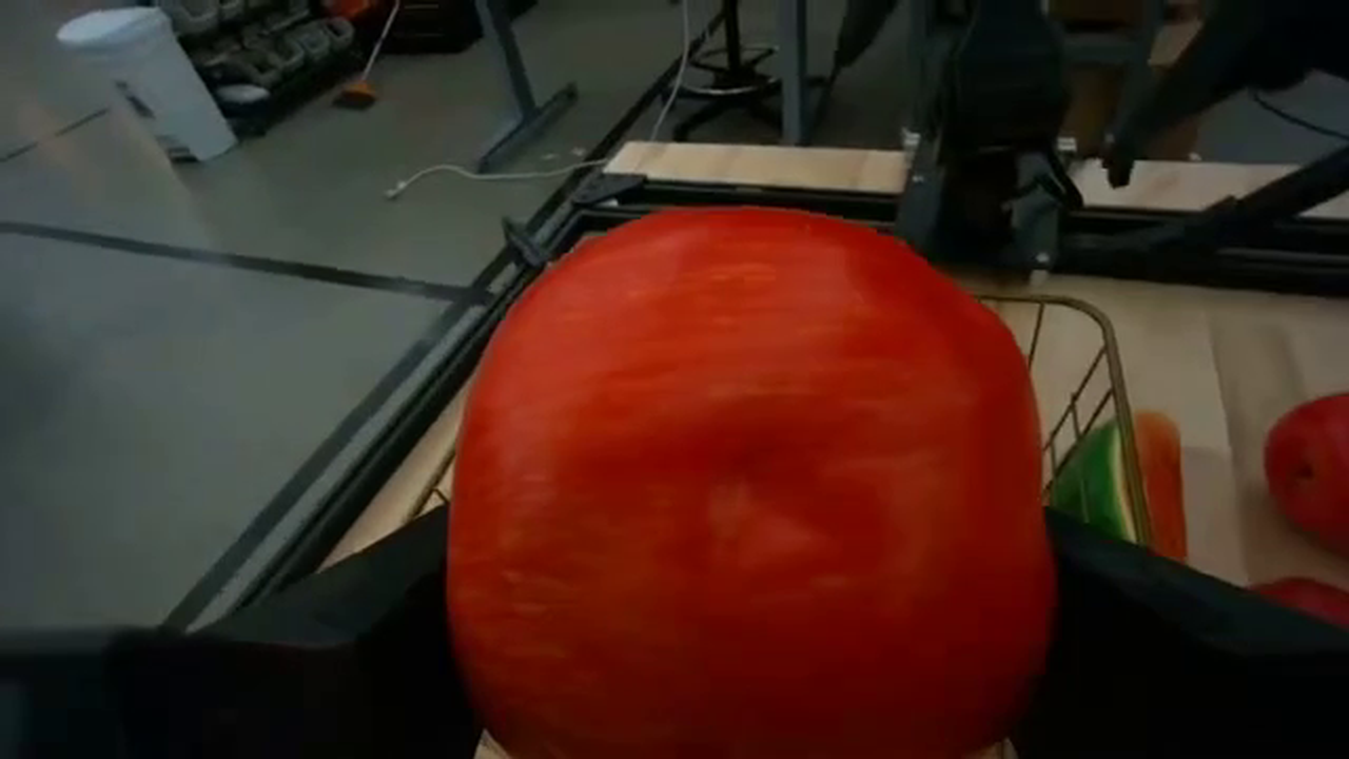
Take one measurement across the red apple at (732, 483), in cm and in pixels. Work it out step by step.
Physical span ~ 6.2 cm
Edge pixels: (454, 483), (1040, 483)
Apparent span = 1040 - 454 = 586 px
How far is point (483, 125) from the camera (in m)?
3.04
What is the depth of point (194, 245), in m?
2.61
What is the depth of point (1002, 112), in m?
0.47
